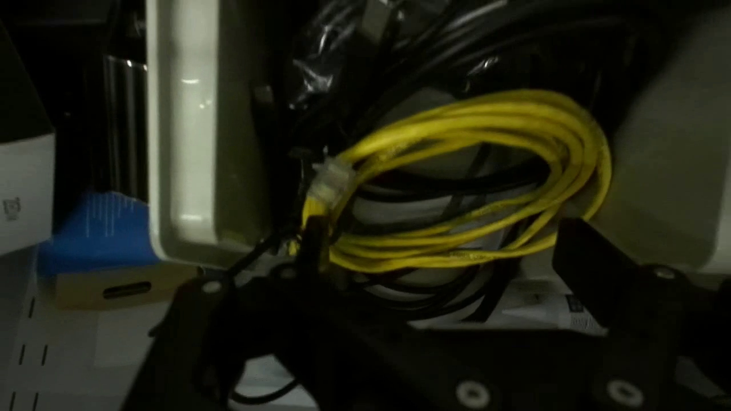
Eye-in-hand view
What is the direct line distance between the spot at pixel (x=62, y=345) and the loose coil near (x=580, y=154)?
about 430 mm
What is the direct line distance between the spot at pixel (x=127, y=260) and the spot at pixel (x=12, y=196)?
about 92 mm
What is the direct line distance between the spot at pixel (x=249, y=187) and the spot at pixel (x=558, y=183)?
about 141 mm
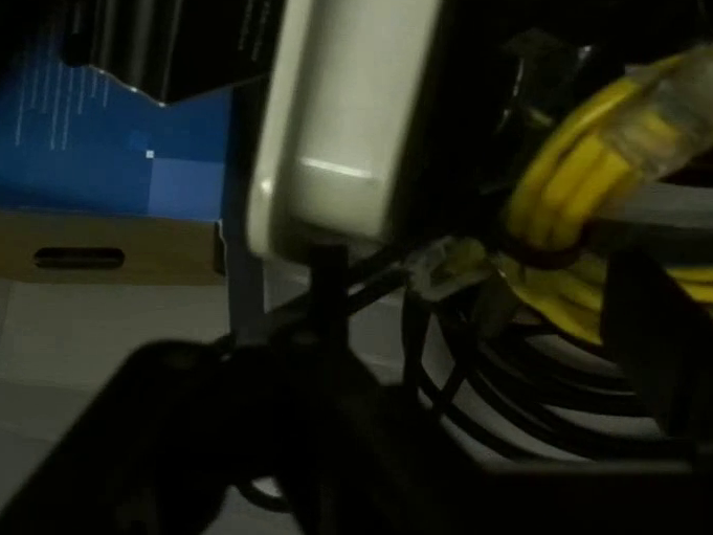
What is the direct line distance between the spot at pixel (x=242, y=14) and the spot at pixel (x=21, y=279)?
about 153 mm
What is the direct line distance between the spot at pixel (x=227, y=128) and the spot at pixel (x=433, y=524)?
about 225 mm
What is the direct line distance between the spot at pixel (x=291, y=228) and the spot at pixel (x=382, y=414)?
about 33 mm
